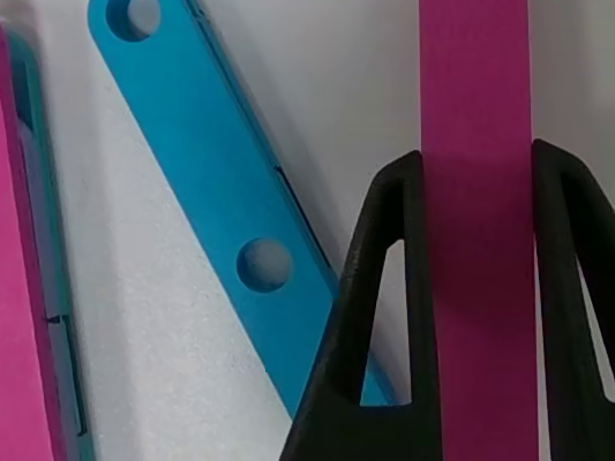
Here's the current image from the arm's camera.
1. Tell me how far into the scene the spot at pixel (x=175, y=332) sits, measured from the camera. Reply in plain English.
Around 14.9 centimetres.
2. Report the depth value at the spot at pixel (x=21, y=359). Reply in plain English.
14.3 centimetres or so.
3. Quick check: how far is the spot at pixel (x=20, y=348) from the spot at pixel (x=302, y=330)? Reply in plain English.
Looks like 5.0 centimetres.
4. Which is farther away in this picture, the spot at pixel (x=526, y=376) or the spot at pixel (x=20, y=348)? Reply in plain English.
the spot at pixel (x=20, y=348)
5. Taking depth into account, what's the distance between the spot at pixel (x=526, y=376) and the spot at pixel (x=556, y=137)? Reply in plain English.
Estimated: 4.2 centimetres.
